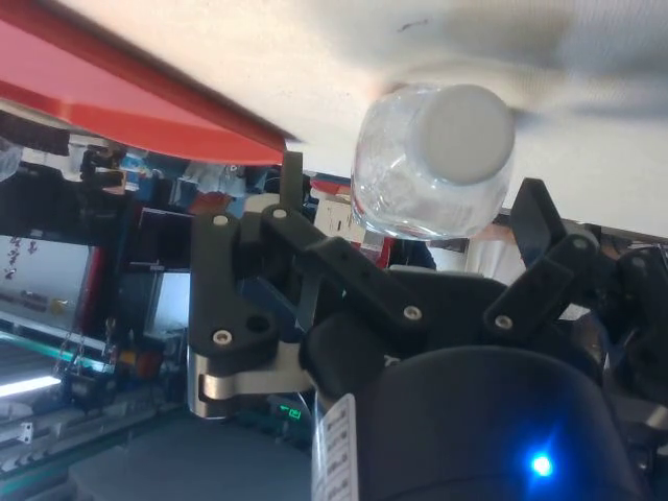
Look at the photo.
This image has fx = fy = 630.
the surface at (5, 442) depth (from camera) (m):
3.22
the surface at (46, 22) camera depth (m):
0.27
depth to the bottle near (437, 166) (m):
0.20
the surface at (287, 478) z distance from camera (m):
4.25
point-to-point distance the surface at (97, 167)–the bottle near (437, 166) (m):
2.30
